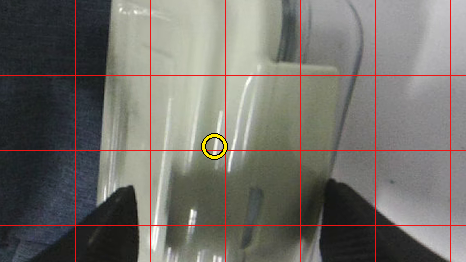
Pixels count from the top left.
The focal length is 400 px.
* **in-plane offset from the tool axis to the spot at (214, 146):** 0.4 centimetres left; 2.3 centimetres up
